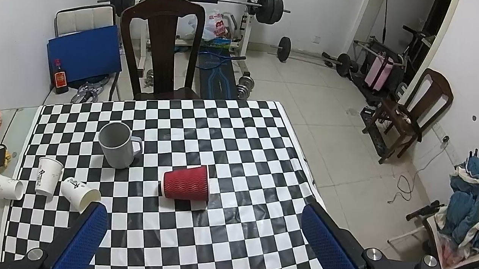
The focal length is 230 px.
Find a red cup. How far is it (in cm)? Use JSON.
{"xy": [186, 182], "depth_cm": 51.1}
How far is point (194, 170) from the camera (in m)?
0.527
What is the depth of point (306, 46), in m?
2.552
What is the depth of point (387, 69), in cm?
196.5
